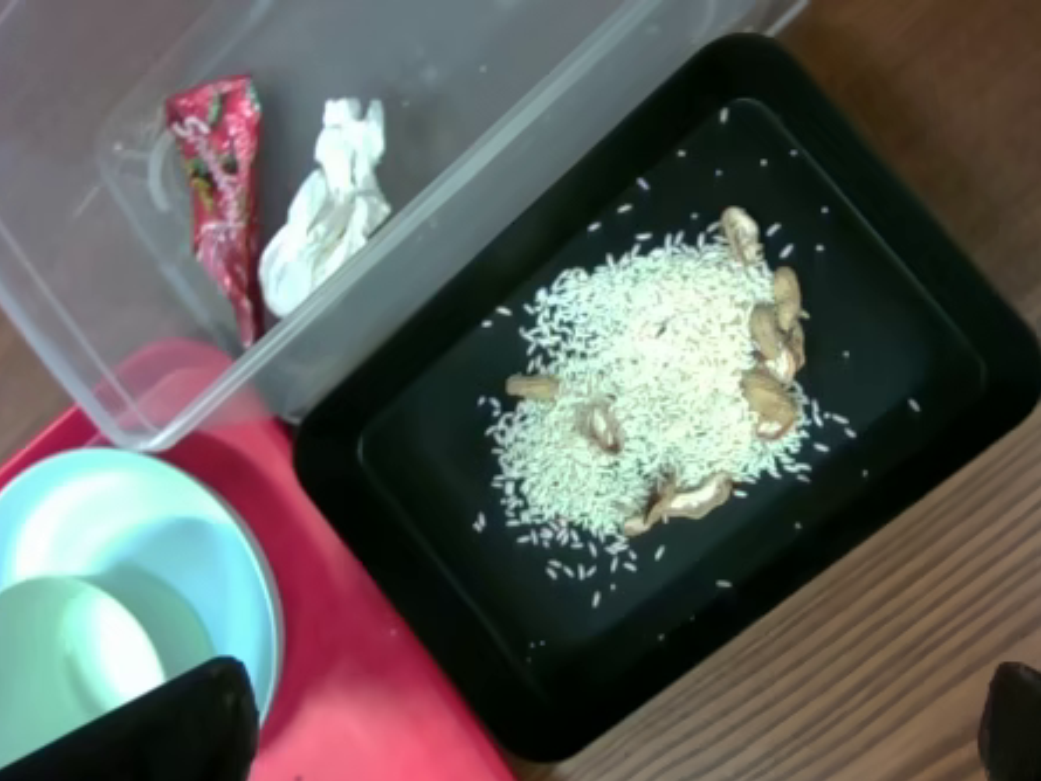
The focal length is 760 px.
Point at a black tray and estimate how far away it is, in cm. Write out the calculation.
Pixel: (922, 354)
Edge pixels: (415, 625), (908, 194)
Size in pixels = √((908 − 415)² + (625 − 194)²) = 655 px
Real size ≈ 27.1 cm
Distance = focal length × real size ÷ size in pixels = 760 × 27.1 ÷ 655 = 31.4 cm
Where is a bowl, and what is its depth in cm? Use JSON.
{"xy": [101, 517], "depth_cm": 38.9}
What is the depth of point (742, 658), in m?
0.34
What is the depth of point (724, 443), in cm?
33.0
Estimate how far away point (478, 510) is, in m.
0.36
